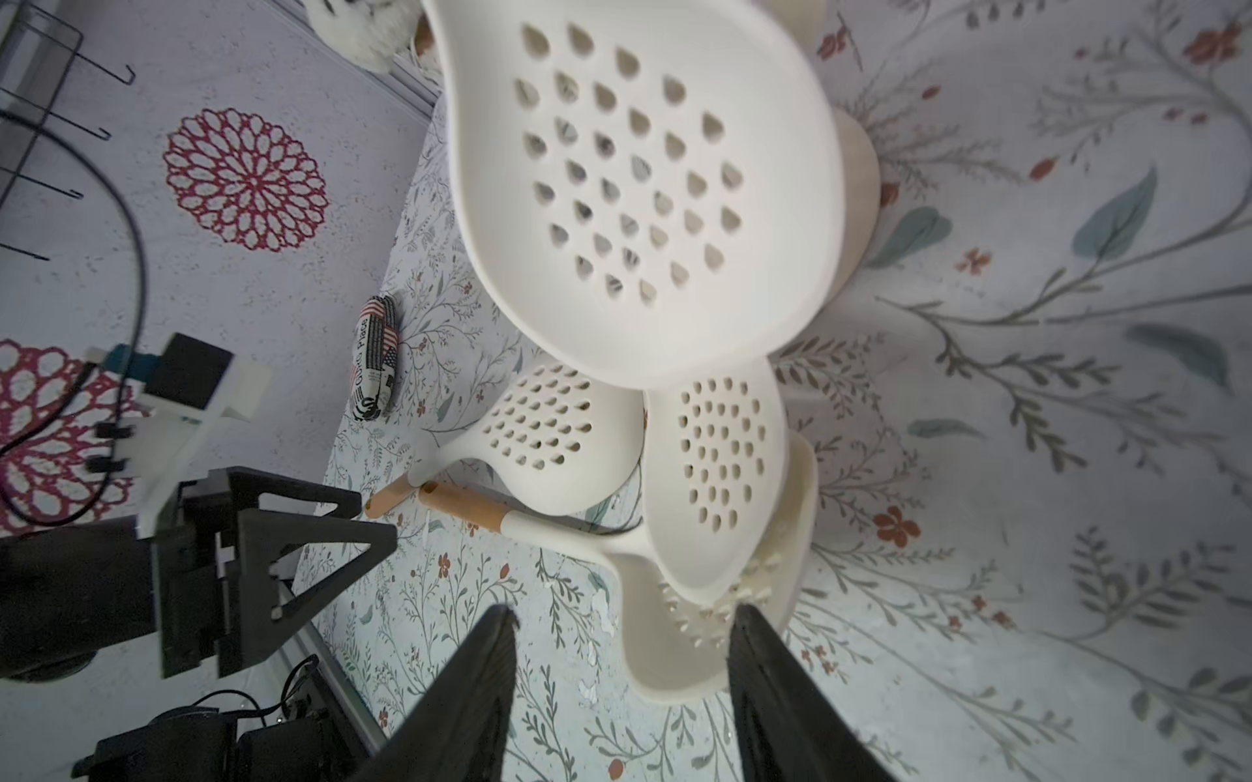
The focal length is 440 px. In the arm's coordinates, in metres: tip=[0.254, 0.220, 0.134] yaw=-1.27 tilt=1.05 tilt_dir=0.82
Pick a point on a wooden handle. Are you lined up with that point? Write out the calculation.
Wooden handle: at (445, 498)
Where the gripper would land if lowered straight down: (818, 607)
Offset right in the image ≈ -0.279 m
Offset up in the image ≈ 0.063 m
Image right, in the arm's axes = (cos(yaw), sin(yaw)) = (cos(-1.27), sin(-1.27)) = (0.296, -0.955)
Image up, in the arm's axes = (-sin(yaw), cos(yaw)) = (0.955, 0.296)
Move = offset right × image right + offset up × image up = -0.279 × (0.296, -0.955) + 0.063 × (0.955, 0.296) = (-0.022, 0.285) m
Goal = tip + move = (0.254, 0.220) + (-0.022, 0.285) = (0.232, 0.505) m
Distance to move = √((-0.022)² + 0.285²) = 0.286 m
Lined up (within 0.02 m)? 0.286 ≥ 0.02, so no
